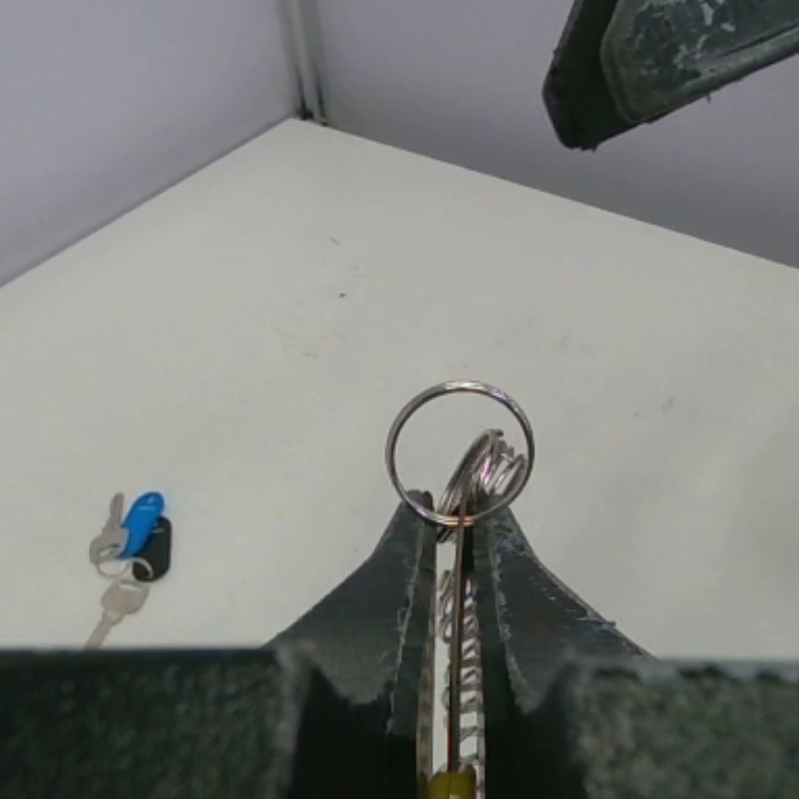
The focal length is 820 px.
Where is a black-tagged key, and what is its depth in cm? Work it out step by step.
Pixel: (157, 554)
Edges: (143, 581), (172, 527)
Size in pixels = √((172 − 143)² + (581 − 527)²) = 61 px
True size ≈ 3.6 cm
Distance = focal length × true size / size in pixels = 820 × 3.6 / 61 = 48.4 cm
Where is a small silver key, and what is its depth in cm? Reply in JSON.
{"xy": [123, 600], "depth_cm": 46.2}
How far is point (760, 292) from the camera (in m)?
0.642
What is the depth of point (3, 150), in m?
0.669
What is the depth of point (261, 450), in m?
0.541
